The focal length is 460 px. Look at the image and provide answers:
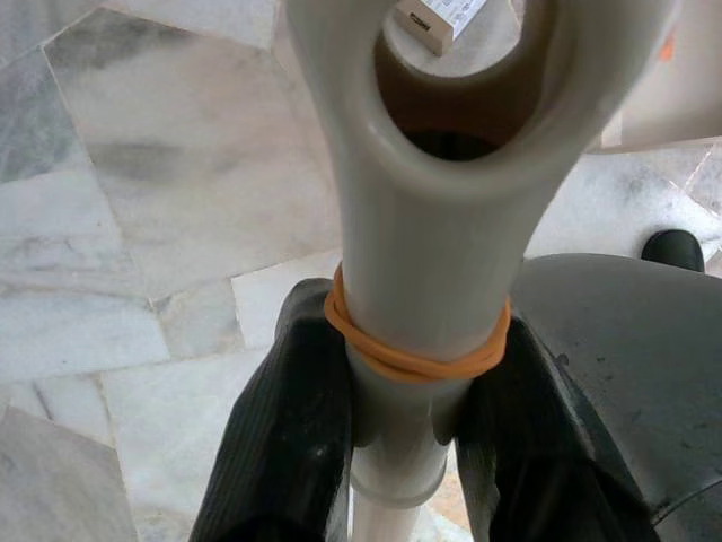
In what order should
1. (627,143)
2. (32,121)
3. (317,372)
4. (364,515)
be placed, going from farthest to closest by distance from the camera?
1. (32,121)
2. (627,143)
3. (364,515)
4. (317,372)

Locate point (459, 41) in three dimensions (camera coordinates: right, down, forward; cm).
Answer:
(12.1, -29.7, 59.1)

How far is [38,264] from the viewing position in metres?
0.74

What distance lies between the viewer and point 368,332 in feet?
0.20

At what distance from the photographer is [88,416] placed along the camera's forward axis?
2.478 feet

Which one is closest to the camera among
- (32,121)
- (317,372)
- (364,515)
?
(317,372)

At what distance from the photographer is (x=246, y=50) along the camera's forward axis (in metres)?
0.65

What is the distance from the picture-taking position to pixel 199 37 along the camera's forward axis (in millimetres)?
655

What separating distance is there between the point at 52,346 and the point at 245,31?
58.4cm

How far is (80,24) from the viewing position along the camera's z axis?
0.69 metres

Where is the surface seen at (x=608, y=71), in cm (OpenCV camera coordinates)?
(2.9, -2.4, 5.5)

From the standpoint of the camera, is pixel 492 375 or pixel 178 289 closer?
pixel 492 375

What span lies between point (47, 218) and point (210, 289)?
0.29 m

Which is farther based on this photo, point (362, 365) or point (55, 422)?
point (55, 422)

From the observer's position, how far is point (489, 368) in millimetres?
64

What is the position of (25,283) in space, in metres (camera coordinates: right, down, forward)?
(-0.553, 0.020, 0.746)

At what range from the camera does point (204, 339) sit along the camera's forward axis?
2.314ft

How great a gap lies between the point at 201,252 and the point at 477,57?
472 millimetres

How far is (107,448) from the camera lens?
75.6cm

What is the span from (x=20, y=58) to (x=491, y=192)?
2.972 feet

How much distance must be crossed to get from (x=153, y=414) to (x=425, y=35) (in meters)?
0.69

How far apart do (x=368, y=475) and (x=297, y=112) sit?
2.021ft

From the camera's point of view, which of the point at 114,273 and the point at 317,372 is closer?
the point at 317,372
